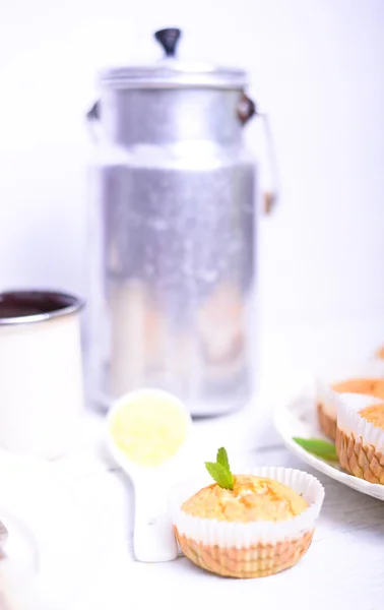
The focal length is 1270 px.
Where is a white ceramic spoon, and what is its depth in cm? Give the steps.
Pixel: (151, 482)
Edge pixels: (149, 388), (155, 561)
Apparent size = √((155 - 149)² + (561 - 388)²) = 173 px
Real size ≈ 9.0 cm
Depth = focal length · real size / apparent size = 1270 · 9.0 / 173 = 66.1 cm
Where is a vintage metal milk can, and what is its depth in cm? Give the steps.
Pixel: (172, 236)
Edge pixels: (172, 28), (193, 413)
Apparent size = √((193 - 172)² + (413 - 28)²) = 386 px
Real size ≈ 23.7 cm
Depth = focal length · real size / apparent size = 1270 · 23.7 / 386 = 78.0 cm
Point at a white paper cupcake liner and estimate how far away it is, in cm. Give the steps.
Pixel: (256, 528)
Edge pixels: (175, 526), (321, 501)
Apparent size = √((321 - 175)² + (526 - 501)²) = 148 px
Real size ≈ 6.8 cm
Depth = focal length · real size / apparent size = 1270 · 6.8 / 148 = 58.4 cm
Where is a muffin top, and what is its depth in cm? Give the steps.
Pixel: (246, 501)
Edge pixels: (184, 502), (304, 500)
Apparent size = √((304 - 184)² + (502 - 500)²) = 120 px
Real size ≈ 5.7 cm
Depth = focal length · real size / apparent size = 1270 · 5.7 / 120 = 60.3 cm
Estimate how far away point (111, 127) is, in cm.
78.7
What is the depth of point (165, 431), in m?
0.73
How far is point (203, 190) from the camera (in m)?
0.78
